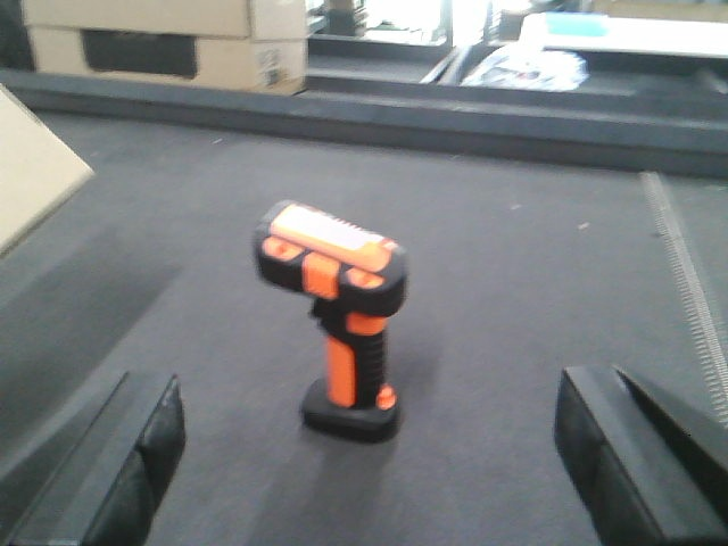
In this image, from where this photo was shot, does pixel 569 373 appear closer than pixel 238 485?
Yes

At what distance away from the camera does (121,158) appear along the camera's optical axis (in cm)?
96.4

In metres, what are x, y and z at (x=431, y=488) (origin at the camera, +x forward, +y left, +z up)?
(0.416, -0.050, -0.172)

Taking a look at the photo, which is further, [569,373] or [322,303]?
[322,303]

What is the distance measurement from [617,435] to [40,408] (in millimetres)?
518

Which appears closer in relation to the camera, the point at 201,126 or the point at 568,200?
the point at 568,200

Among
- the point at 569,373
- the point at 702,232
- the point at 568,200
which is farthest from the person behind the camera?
the point at 568,200

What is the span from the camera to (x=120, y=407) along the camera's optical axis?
9.5cm

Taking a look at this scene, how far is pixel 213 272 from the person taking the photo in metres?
0.67

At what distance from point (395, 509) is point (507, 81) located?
136.4 centimetres

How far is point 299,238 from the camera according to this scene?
371mm

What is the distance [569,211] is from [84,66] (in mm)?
954

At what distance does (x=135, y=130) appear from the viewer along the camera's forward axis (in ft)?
3.57

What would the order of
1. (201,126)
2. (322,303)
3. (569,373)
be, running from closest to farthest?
(569,373), (322,303), (201,126)

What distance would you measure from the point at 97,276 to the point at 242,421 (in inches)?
11.89

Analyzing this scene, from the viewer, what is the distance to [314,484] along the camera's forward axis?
0.42m

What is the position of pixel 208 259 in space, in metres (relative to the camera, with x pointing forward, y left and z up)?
(0.688, 0.188, -0.006)

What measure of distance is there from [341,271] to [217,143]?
73.5 cm

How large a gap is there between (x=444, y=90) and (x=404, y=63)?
0.72 meters

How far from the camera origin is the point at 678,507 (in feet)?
0.25

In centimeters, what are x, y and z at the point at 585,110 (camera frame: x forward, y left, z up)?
(112.1, -43.7, 28.4)

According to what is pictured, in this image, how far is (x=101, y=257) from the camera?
696mm

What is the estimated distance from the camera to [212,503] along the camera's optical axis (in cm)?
40.8
